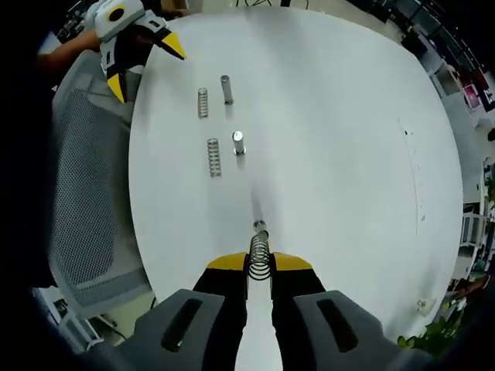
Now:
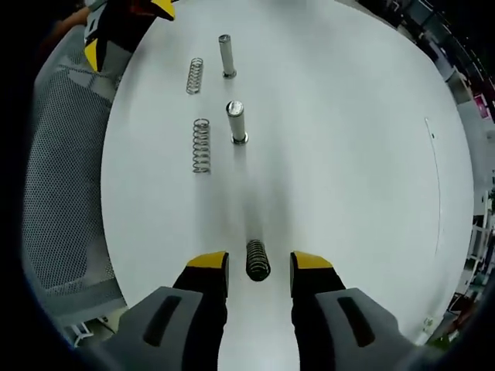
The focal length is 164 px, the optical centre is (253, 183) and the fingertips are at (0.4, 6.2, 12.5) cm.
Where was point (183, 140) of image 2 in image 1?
[197, 154]
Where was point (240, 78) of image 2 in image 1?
[237, 102]
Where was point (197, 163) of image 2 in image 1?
[211, 172]
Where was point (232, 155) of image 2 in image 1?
[235, 164]
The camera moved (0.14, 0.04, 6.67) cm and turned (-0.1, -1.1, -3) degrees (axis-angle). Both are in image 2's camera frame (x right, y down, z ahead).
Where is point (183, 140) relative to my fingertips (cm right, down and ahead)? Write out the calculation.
Same point in image 1: (197, 154)
Lens distortion: too large to triangulate
Estimated depth: about 15.5 cm
Right of the camera: about -7.3 cm
Down from the camera: about -4.4 cm
Offset = (right, down, depth) - fingertips = (-7.3, -4.4, 15.5) - (0.4, 6.2, 12.5) = (-7.7, -10.6, 3.0) cm
If I closed now, would that point be between the fingertips? no
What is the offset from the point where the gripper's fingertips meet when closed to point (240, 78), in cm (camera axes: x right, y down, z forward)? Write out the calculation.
Same point in image 1: (237, 102)
Lens distortion: too large to triangulate
Estimated depth: about 16.4 cm
Right of the camera: about -1.6 cm
Down from the camera: about -12.3 cm
Offset = (right, down, depth) - fingertips = (-1.6, -12.3, 16.4) - (0.4, 6.2, 12.5) = (-2.0, -18.5, 3.9) cm
If I closed now, would that point be between the fingertips? no
